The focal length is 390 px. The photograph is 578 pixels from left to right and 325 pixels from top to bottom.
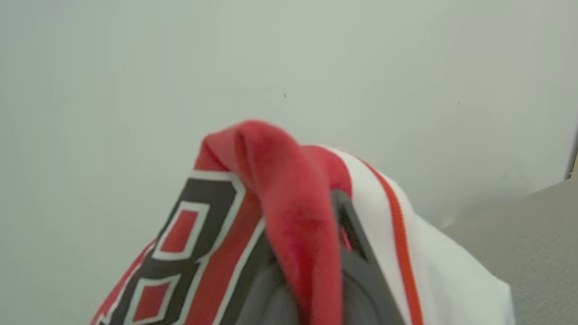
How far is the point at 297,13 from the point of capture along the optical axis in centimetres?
70.2

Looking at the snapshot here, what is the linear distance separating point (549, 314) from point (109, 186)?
65.9cm

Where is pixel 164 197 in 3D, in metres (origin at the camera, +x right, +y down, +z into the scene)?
(-0.206, 0.059, 0.652)

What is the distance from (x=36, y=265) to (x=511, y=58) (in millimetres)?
1249

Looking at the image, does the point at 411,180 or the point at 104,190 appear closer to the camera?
the point at 104,190

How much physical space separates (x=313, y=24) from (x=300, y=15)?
32mm

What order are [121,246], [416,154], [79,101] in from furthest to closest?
1. [416,154]
2. [121,246]
3. [79,101]

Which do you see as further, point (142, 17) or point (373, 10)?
point (373, 10)

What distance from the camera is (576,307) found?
497 millimetres

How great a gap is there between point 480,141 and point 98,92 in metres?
1.02

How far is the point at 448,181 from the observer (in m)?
1.09

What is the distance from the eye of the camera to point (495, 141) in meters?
1.18

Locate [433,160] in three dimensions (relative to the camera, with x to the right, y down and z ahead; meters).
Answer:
(0.391, -0.004, 1.026)

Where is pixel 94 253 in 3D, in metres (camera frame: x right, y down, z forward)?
(-0.304, 0.143, 0.610)

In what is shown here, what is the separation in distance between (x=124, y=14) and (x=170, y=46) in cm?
7.5

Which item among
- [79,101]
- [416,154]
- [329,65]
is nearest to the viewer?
[79,101]

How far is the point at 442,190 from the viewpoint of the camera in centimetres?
108.6

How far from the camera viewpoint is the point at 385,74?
2.802 feet

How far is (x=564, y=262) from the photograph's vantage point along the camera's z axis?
58.8 cm

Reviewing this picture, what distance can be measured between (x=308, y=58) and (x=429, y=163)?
48.6 cm

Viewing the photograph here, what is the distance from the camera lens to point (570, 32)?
49.91 inches

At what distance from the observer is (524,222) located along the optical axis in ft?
2.39
